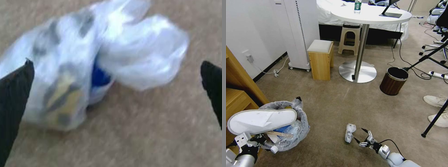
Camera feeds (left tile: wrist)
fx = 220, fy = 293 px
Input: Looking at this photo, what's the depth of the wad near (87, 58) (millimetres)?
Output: Approx. 162 millimetres
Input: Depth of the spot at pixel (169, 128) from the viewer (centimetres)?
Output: Approx. 21.1 centimetres
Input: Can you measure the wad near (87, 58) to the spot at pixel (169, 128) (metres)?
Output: Approx. 0.101 metres
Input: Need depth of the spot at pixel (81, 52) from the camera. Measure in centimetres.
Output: Approx. 16.2 centimetres
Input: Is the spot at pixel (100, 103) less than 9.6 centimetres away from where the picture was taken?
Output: No
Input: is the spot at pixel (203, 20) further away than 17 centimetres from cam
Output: Yes
